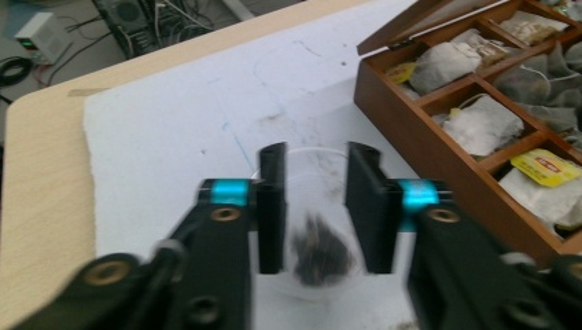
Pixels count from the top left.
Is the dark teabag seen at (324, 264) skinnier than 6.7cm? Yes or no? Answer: yes
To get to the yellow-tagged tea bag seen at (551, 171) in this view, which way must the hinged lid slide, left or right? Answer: right
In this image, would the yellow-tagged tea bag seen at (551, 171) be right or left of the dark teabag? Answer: right
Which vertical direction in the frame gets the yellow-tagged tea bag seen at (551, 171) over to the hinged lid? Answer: up
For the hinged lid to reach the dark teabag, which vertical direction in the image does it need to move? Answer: down
